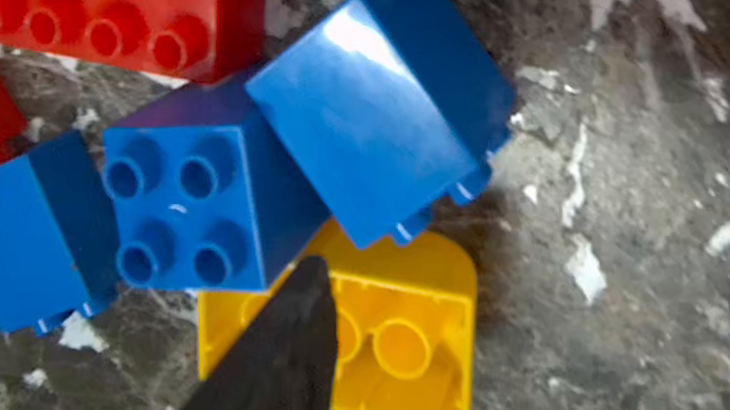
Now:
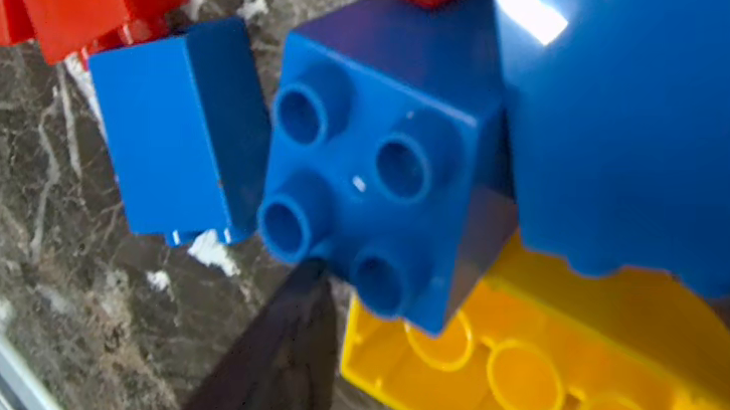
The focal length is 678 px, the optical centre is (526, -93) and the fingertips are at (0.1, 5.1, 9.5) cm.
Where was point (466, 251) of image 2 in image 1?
[265, 224]
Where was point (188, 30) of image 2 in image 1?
[30, 149]
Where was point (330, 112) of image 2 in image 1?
[145, 168]
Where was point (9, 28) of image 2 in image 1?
out of view
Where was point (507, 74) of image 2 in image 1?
[262, 99]
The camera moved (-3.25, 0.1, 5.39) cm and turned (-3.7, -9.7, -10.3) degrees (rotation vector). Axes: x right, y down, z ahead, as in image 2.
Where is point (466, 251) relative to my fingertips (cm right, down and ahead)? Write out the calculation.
In image 1: (265, 224)
Lens distortion: small
Corrected for the turn = (265, 224) rotated by (3.7, 9.7, 10.3) degrees = (350, 120)
Disparity in y = 120 - 251 = -131 px
Pixels from centre = 120 - (-93) = 213 px
Depth = (focal length × move down - pixels from centre × move ahead) / disparity = (678 × 0.1 - 213 × 5.39) / (-131) = (67.8 - 1148.07) / (-131) = -1080.27 / (-131) = 8.2 cm
Right of the camera ≈ -0.7 cm
Down from the camera ≈ 3.9 cm
From the fingertips = (right, down, depth) - fingertips = (-0.7, 3.9, 8.2) - (0.1, 5.1, 9.5) = (-0.8, -1.2, -1.3) cm
Between the fingers? maybe
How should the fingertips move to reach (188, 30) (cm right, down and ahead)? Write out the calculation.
In image 1: (30, 149)
Lens distortion: small, but non-square pixels can throw off triangulation
Depth ≈ 14.4 cm
Right of the camera ≈ -7.2 cm
Down from the camera ≈ 2.4 cm
From the fingertips = (right, down, depth) - fingertips = (-7.2, 2.4, 14.4) - (0.1, 5.1, 9.5) = (-7.3, -2.7, 4.9) cm
Between the fingers? no
